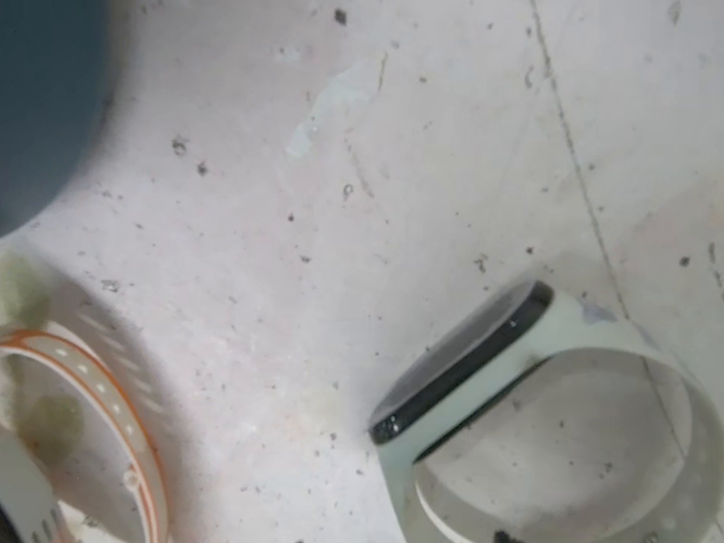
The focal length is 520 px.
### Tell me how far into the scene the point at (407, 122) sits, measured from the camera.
4.1 inches

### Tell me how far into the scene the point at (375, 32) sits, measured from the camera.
4.0 inches

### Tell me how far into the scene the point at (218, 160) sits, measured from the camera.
4.5 inches

